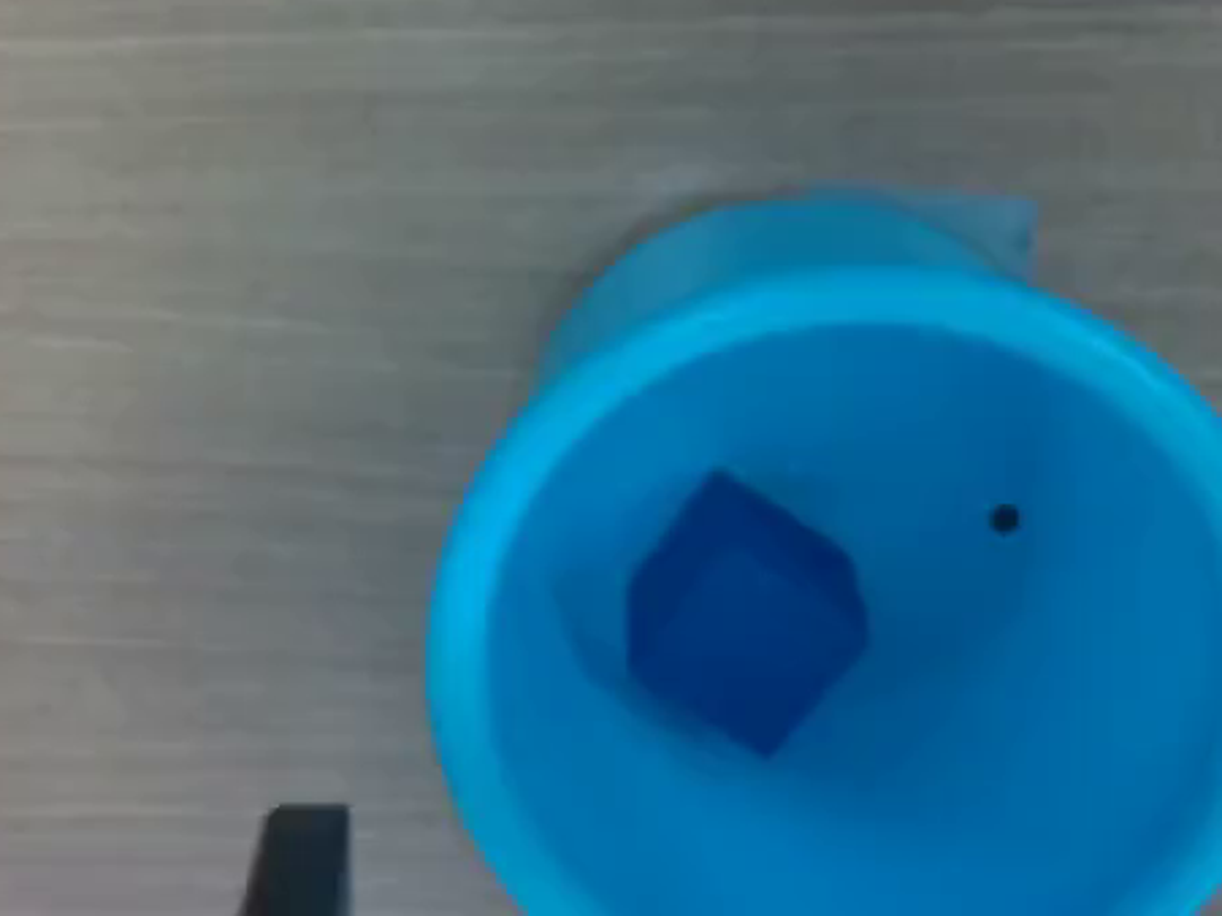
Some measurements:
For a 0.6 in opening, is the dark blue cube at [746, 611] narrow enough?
No
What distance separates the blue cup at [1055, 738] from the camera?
About 22.6 cm
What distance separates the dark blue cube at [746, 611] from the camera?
About 23.3 cm
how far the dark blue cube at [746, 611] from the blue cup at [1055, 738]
About 4.4 cm
